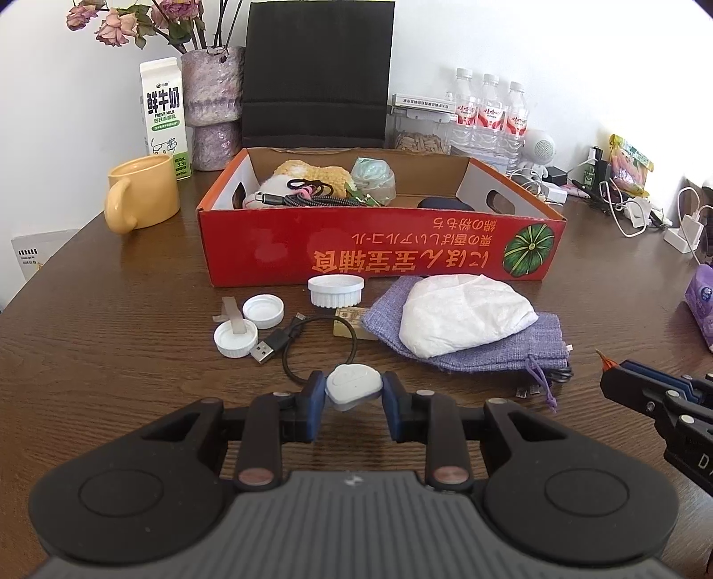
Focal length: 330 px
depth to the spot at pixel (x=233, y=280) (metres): 0.261
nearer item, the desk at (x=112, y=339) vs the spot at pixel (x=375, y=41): desk at (x=112, y=339)
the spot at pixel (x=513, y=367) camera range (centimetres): 18.3
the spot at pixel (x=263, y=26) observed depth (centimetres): 41.0
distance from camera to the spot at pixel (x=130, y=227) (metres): 0.330
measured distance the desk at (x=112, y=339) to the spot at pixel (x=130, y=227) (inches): 7.4
